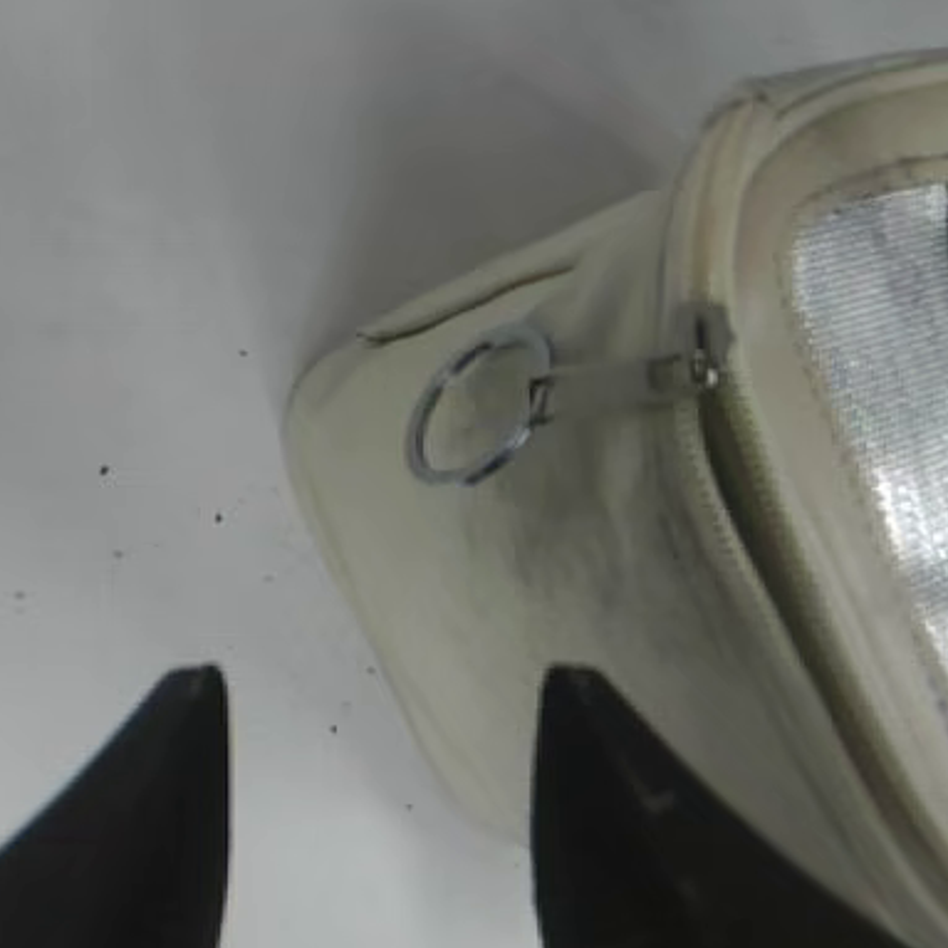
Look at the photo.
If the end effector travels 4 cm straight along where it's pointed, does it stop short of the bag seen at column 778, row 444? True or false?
True
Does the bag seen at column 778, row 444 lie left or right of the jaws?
Right
